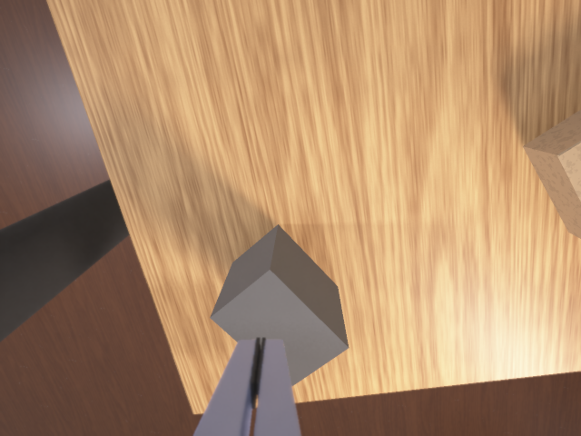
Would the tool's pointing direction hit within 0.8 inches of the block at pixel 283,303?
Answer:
No.
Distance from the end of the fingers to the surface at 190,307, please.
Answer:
8.2 inches.
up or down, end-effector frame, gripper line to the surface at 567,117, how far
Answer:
2.3 inches up.
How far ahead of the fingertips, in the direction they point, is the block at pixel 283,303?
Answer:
3.7 inches.
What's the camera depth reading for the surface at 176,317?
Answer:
11.9 inches.
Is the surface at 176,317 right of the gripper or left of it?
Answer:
Left.
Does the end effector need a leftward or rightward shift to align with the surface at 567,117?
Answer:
Right.
